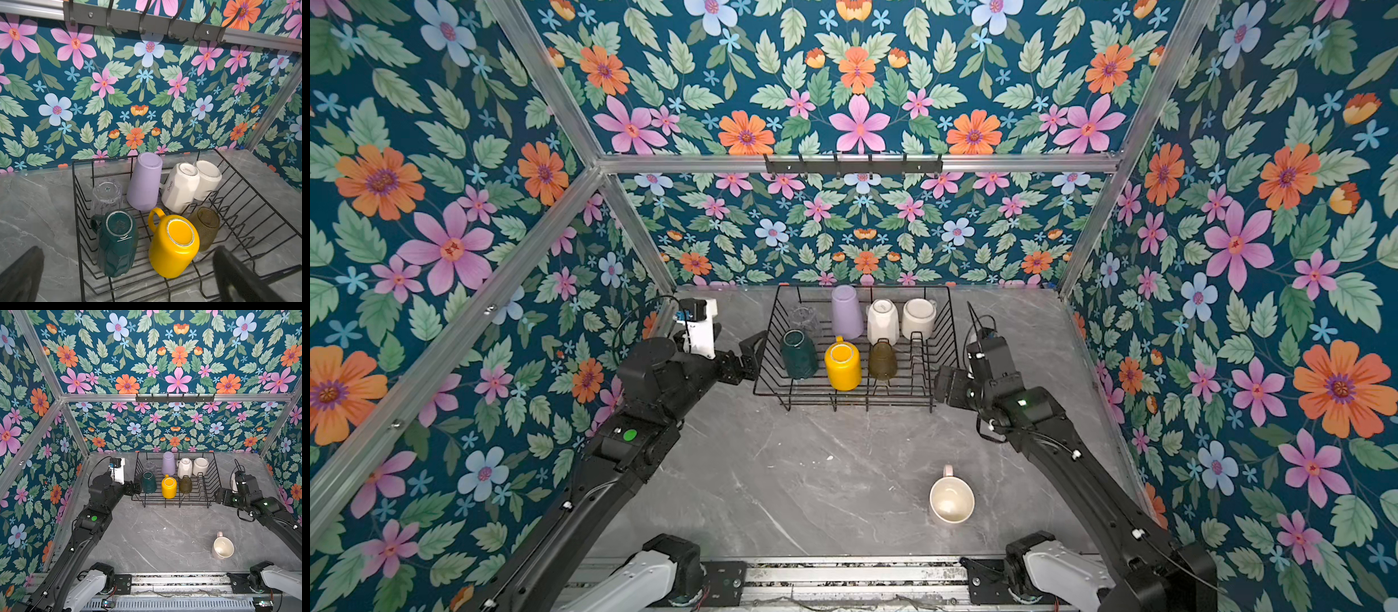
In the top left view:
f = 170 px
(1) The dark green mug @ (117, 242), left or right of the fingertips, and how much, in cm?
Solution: left: 2.1
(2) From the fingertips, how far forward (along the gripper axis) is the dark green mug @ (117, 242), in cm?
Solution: 13.0
